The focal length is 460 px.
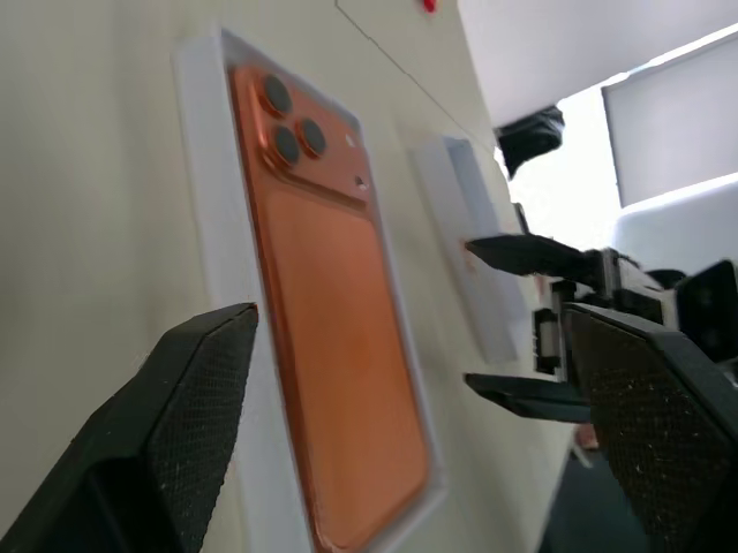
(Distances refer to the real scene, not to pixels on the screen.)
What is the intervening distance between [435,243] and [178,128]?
0.681ft

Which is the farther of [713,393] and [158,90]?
[158,90]

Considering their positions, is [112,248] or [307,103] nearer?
[112,248]

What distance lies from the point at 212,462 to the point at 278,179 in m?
0.100

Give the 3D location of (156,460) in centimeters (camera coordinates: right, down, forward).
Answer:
(-2.7, 2.3, 5.8)

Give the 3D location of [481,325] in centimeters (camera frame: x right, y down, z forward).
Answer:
(8.5, 3.5, 34.4)

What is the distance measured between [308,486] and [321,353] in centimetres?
4.0

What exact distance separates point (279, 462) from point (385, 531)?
0.053 m

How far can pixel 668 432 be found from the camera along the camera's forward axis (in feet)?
0.219

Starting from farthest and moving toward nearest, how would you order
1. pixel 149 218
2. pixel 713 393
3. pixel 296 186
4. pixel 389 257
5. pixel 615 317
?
pixel 389 257, pixel 296 186, pixel 149 218, pixel 615 317, pixel 713 393

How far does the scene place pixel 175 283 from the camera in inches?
4.88

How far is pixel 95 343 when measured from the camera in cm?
9.9

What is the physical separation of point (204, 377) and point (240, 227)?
0.227ft

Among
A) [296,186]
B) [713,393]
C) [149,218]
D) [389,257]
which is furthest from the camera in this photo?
[389,257]

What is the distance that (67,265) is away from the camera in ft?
0.326

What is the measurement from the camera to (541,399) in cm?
19.9

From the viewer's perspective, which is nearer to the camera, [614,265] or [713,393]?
[713,393]

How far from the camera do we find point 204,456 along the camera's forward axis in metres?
0.072

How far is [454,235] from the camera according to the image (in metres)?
0.340

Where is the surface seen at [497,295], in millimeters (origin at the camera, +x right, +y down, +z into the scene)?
(100, 12, 354)

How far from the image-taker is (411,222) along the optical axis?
0.957ft

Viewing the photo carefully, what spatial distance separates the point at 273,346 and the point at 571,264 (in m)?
0.157

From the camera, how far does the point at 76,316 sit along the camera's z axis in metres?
0.098
